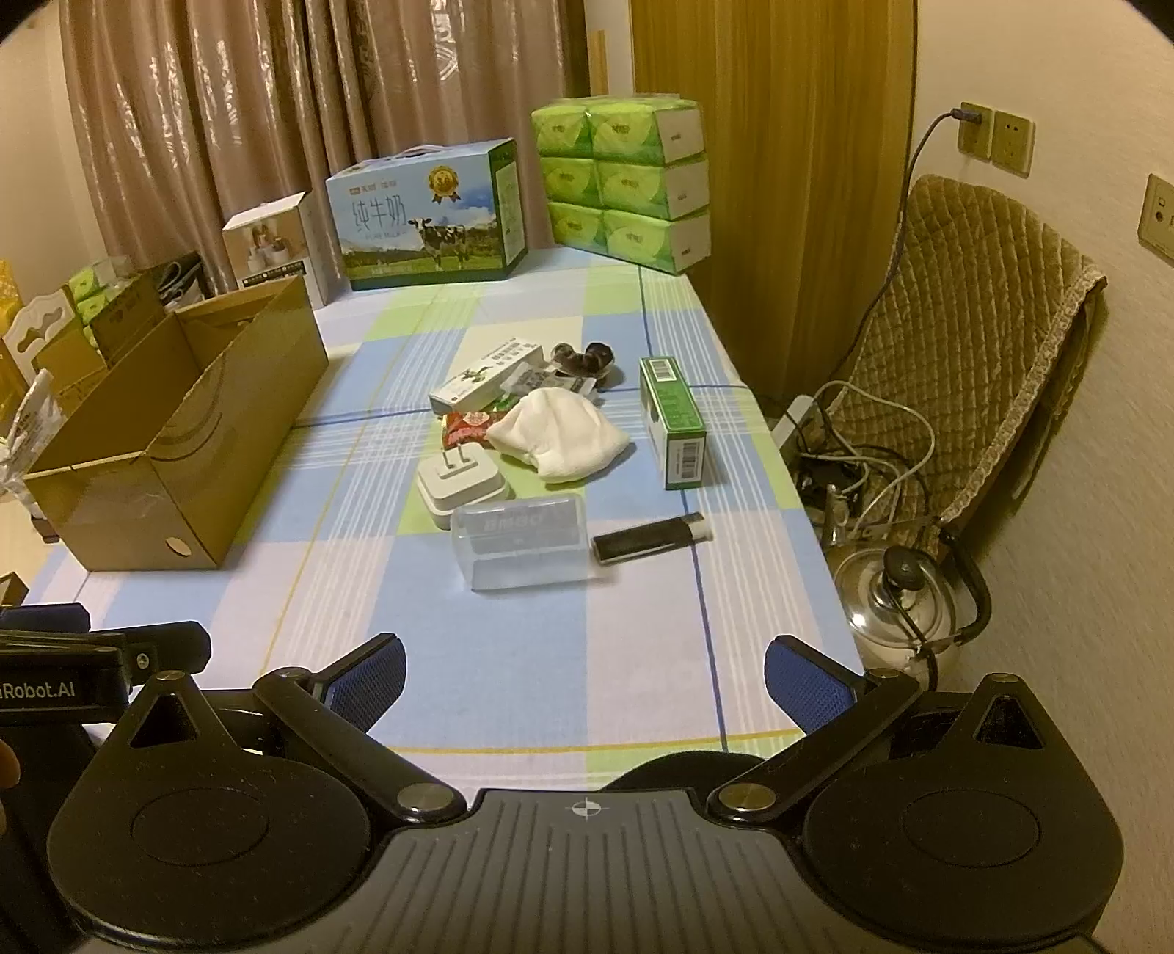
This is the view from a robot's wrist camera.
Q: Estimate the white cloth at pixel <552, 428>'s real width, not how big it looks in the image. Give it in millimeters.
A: 85mm
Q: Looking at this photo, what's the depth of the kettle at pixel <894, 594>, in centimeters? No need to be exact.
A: 49cm
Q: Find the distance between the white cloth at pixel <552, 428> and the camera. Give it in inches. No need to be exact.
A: 17in
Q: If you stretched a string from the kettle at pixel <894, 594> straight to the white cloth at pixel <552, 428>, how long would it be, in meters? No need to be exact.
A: 0.38m
